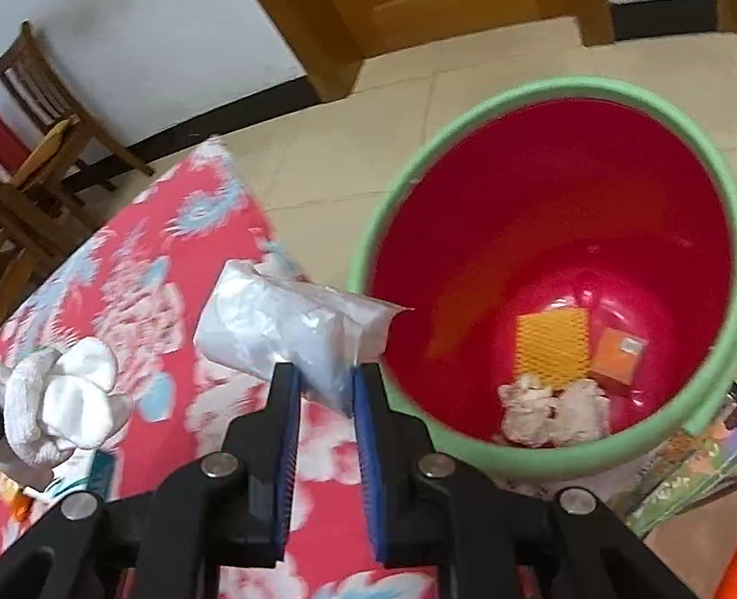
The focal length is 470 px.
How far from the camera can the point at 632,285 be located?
15.98 inches

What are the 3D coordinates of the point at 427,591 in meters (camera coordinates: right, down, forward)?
(0.026, 0.117, 0.159)

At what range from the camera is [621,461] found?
180 millimetres

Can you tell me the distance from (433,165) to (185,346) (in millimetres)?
213

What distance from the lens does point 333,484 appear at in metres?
0.202

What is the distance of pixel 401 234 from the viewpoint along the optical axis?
32.2cm

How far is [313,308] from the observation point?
12.1 cm

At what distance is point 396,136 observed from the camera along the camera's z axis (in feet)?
4.036

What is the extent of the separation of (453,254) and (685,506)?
1.089ft

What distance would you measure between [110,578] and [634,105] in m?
0.320

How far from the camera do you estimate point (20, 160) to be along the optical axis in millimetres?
1820

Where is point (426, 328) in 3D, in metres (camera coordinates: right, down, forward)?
(0.047, 0.023, 0.374)

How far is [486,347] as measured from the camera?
0.454m

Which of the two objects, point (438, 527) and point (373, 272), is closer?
point (438, 527)

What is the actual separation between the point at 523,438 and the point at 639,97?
29.8 cm

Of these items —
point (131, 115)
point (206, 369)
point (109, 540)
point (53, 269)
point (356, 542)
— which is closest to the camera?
point (109, 540)

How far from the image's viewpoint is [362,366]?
113 millimetres

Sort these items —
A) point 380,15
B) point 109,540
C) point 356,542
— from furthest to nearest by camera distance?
point 380,15, point 356,542, point 109,540

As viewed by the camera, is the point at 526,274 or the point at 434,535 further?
the point at 526,274

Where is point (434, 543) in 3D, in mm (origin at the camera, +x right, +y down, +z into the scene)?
(12, 40, 68)

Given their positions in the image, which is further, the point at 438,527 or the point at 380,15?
the point at 380,15

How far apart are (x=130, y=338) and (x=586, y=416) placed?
0.385 metres

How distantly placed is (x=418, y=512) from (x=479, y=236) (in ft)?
1.081
